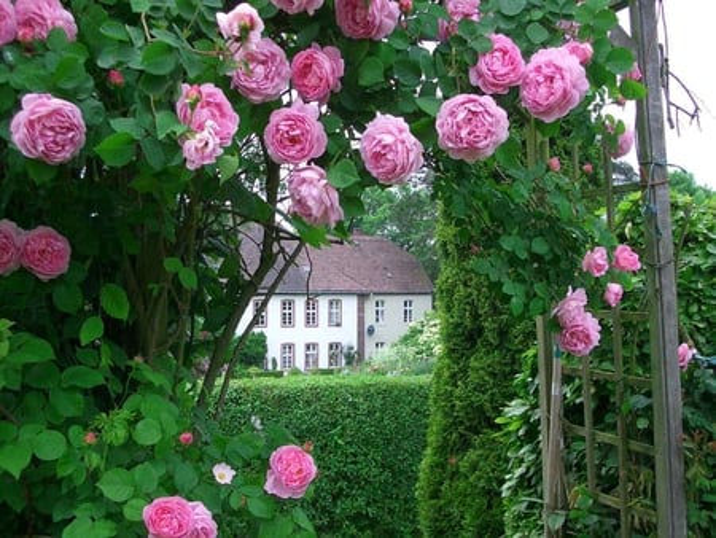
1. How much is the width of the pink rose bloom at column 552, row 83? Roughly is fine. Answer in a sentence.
I'd say 0.1m.
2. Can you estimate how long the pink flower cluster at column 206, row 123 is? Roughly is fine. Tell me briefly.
0.1m.
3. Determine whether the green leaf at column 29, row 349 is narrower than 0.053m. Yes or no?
Yes.
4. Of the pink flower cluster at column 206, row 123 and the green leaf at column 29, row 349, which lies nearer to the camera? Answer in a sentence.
The pink flower cluster sits closer.
